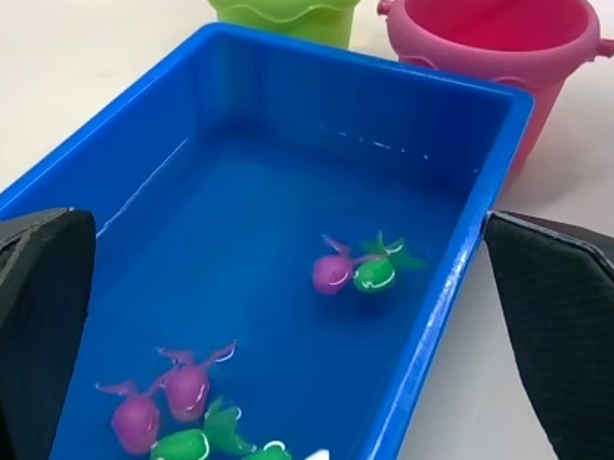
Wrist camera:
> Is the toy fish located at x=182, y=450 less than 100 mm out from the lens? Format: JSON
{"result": false}
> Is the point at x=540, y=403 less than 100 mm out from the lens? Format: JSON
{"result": true}
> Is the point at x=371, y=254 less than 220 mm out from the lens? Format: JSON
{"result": false}
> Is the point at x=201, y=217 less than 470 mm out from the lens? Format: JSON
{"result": true}
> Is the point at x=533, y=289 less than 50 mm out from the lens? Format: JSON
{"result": false}
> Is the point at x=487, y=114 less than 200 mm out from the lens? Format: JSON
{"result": false}
